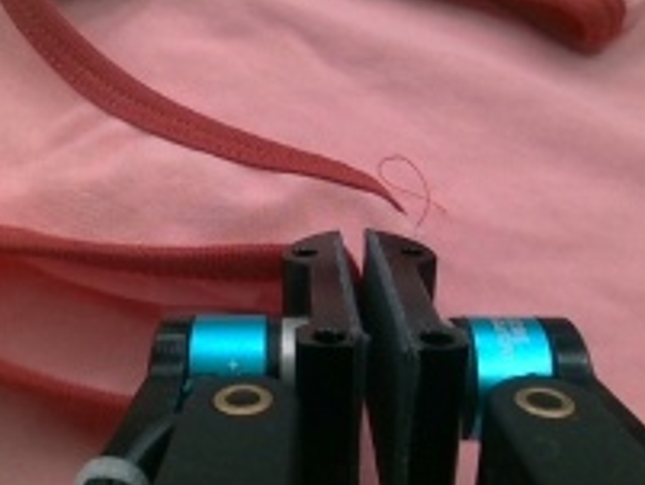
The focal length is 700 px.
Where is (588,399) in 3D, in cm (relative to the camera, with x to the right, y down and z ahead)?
(2.8, 1.7, 7.4)

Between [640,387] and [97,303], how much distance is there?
10.2 centimetres

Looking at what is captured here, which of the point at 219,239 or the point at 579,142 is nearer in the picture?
the point at 219,239

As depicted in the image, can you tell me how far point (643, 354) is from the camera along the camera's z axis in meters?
0.137

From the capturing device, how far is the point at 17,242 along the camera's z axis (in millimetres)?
115

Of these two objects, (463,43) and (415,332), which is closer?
(415,332)

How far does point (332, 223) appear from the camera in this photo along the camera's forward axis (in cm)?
14.0

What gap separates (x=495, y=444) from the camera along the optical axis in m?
0.072

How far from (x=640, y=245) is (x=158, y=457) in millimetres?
121

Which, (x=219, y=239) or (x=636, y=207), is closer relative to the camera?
(x=219, y=239)

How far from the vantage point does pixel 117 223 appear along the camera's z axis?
13.2 centimetres

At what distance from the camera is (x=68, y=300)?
0.398ft

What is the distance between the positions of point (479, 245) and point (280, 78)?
0.067 metres

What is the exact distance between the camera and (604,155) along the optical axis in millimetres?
171

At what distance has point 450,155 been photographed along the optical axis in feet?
0.547

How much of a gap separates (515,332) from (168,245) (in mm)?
62

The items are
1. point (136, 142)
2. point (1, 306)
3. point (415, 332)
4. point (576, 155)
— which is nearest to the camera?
point (415, 332)

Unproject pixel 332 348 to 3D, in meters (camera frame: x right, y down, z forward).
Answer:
(0.001, 0.012, 0.078)

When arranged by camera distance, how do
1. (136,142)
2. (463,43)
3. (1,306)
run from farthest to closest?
(463,43)
(136,142)
(1,306)

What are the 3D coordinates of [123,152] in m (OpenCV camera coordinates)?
(-0.042, -0.019, 0.146)

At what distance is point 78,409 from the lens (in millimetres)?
103

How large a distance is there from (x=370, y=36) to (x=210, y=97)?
4.9cm

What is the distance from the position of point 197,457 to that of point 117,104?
11.7 cm
